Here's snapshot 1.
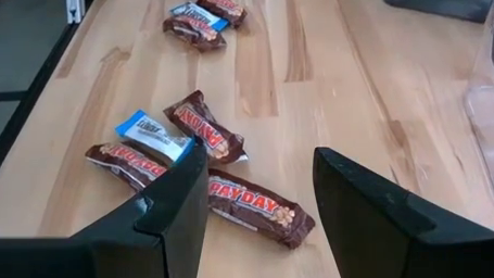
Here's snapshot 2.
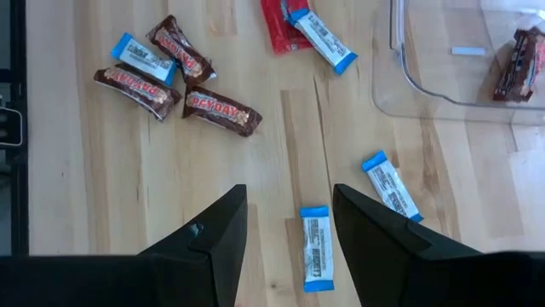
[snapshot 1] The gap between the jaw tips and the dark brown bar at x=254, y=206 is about 163 millimetres.
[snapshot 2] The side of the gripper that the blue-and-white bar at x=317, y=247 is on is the right.
